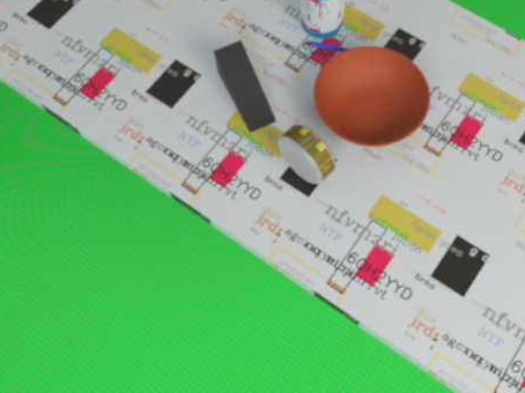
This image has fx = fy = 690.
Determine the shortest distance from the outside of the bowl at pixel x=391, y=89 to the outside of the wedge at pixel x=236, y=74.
About 7.0 cm.

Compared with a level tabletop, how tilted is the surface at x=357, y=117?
About 0 degrees.

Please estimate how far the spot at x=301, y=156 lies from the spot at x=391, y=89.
About 20.8 cm.

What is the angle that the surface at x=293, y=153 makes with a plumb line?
About 1 degree.

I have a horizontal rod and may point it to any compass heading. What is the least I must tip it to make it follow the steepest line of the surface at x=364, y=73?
About 41 degrees.

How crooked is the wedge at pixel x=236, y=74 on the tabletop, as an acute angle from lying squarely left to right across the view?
About 65 degrees.

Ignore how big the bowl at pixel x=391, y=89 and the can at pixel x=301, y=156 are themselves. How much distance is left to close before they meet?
About 3.1 cm.

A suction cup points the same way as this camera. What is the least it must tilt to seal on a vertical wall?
About 66 degrees.

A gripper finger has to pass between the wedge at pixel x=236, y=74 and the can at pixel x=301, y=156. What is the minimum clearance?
About 5.3 cm.

